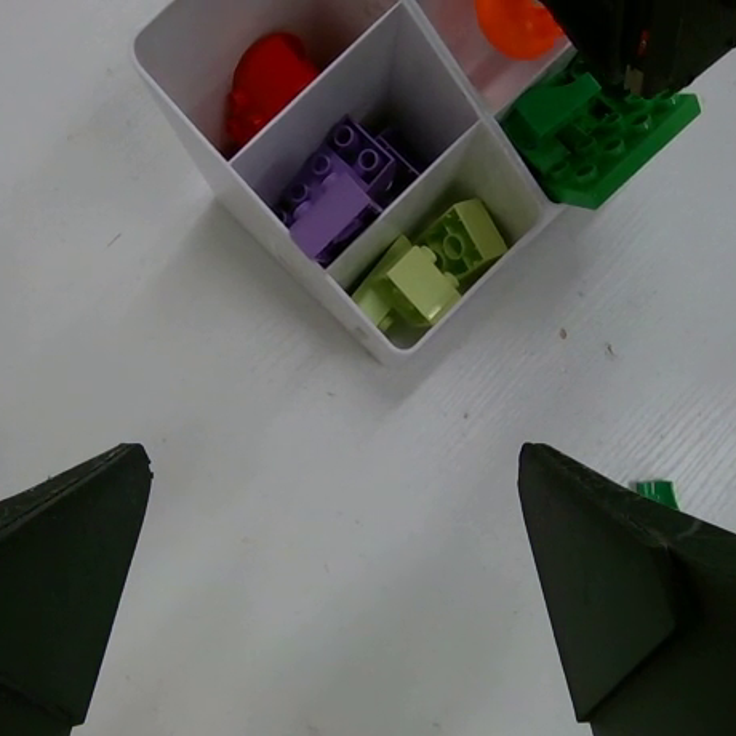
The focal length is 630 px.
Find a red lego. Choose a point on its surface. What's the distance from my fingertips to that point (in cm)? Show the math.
Where the fingertips would meet: pixel (328, 458), depth ≈ 14.9 cm
Red lego: pixel (276, 69), depth ≈ 26.5 cm
Ahead = object depth - fingertip depth = 26.5 - 14.9 = 11.6 cm
Right of the fingertips ≈ -2.7 cm
Down from the fingertips ≈ -15.2 cm
Straight-line distance = √(ahead² + right² + down²) = √(11.6² + (-2.7)² + (-15.2)²) = 19.3 cm
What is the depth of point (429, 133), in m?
0.297
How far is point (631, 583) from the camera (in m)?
0.090
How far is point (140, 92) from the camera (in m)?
0.352
